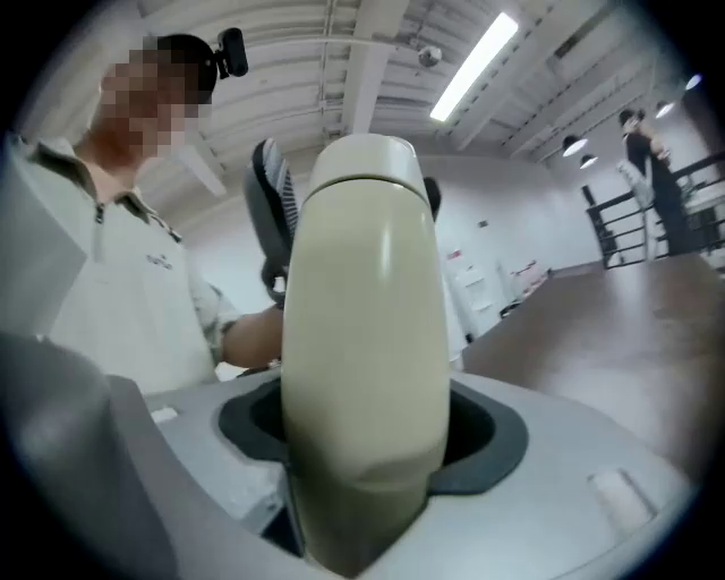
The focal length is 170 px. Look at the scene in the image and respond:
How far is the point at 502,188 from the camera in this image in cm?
231.4

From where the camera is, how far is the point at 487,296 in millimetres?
1662

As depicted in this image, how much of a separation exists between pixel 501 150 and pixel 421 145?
2.28 meters

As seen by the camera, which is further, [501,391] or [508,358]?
[508,358]

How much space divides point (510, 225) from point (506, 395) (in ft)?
10.89

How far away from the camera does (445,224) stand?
1998 millimetres

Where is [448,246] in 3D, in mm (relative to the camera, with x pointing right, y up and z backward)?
(889, 456, -1750)

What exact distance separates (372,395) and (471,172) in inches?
131.43

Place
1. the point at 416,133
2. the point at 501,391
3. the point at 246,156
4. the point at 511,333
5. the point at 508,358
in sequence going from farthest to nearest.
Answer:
the point at 416,133 > the point at 246,156 > the point at 511,333 > the point at 508,358 > the point at 501,391

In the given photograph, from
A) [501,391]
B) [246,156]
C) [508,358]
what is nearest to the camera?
[501,391]

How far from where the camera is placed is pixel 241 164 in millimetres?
1456

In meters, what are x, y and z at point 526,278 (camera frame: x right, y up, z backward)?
(2.458, 0.153, -2.085)

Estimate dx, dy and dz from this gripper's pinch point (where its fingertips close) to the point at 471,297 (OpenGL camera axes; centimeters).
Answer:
(112.0, -4.6, -154.8)

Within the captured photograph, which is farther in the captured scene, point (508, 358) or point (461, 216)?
point (461, 216)

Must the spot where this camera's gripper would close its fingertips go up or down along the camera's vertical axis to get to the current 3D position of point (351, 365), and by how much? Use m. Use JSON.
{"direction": "up", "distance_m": 0.027}

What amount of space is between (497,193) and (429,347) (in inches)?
138.63

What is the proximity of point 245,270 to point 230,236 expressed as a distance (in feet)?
1.43

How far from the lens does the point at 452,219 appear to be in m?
2.03

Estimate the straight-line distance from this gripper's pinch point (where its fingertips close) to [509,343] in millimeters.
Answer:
611

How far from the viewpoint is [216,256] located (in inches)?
58.27

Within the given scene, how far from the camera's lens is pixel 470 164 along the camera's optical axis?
223.1cm

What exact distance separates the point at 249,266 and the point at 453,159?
126.53 inches

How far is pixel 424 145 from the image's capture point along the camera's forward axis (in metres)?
2.03

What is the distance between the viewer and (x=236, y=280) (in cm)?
151.6

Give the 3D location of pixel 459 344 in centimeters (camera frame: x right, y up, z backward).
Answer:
(100.8, -62.1, -169.0)

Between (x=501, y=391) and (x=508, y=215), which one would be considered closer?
(x=501, y=391)

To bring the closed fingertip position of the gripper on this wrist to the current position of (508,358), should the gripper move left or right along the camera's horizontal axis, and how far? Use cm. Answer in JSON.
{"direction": "right", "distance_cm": 42.0}
